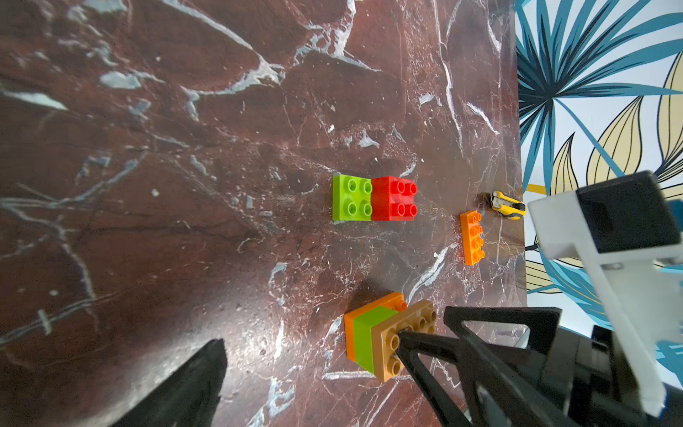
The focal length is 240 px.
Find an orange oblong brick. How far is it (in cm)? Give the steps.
Position in the image: (473, 242)
Edges: (470, 211), (475, 263)
Size in pixels = √((475 − 470)² + (263 − 211)²) = 52 px
True size ≈ 6.6 cm
Distance = focal length × true size ÷ size in pixels = 240 × 6.6 ÷ 52 = 30.5 cm
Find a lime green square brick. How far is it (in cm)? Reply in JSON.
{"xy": [352, 189], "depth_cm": 17.9}
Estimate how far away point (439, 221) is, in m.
0.281
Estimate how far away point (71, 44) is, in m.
0.097
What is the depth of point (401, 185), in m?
0.184
